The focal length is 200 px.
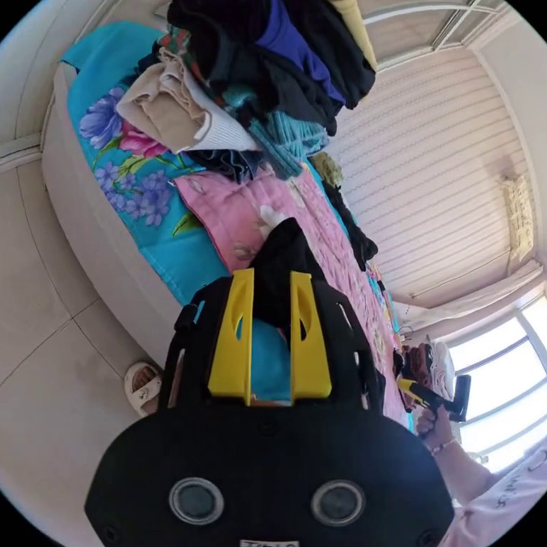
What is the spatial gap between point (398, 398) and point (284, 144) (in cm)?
111.3

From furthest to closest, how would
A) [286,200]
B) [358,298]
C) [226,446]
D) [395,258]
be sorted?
[395,258] → [358,298] → [286,200] → [226,446]

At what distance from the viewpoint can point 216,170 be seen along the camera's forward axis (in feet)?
0.78

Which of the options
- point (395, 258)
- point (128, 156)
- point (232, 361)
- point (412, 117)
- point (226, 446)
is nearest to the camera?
point (226, 446)

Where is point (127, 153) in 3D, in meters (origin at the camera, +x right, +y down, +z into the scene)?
(-0.184, -0.149, 0.185)

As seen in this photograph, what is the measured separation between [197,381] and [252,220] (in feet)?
0.75

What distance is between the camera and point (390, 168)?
62.53 inches

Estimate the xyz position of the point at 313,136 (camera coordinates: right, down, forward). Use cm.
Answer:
(5.7, -19.6, 24.3)

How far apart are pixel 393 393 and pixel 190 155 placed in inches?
40.28

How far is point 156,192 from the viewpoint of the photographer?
20.0 cm

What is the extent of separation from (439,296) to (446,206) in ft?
3.66

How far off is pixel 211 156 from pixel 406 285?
8.340 feet

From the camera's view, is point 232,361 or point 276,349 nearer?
point 232,361

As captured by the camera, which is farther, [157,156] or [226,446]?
[157,156]

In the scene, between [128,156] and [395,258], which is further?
[395,258]

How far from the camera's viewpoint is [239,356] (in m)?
0.07

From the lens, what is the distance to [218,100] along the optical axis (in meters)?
0.17

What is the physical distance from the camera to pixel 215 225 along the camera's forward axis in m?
0.22

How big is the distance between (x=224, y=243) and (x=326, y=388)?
0.20m

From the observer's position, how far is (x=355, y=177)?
1.77m

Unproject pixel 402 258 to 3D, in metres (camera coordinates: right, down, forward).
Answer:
(1.455, -0.166, 1.980)

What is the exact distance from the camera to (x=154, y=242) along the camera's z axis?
0.20 metres

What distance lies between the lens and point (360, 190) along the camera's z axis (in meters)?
1.82
